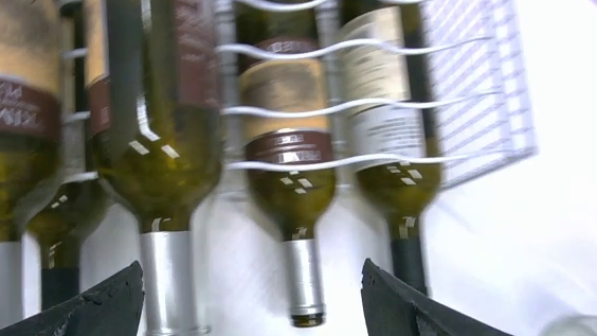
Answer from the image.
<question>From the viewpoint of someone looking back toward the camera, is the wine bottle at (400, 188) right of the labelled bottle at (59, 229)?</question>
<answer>No.</answer>
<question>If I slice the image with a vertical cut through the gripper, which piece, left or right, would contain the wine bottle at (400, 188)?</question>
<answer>Right.</answer>
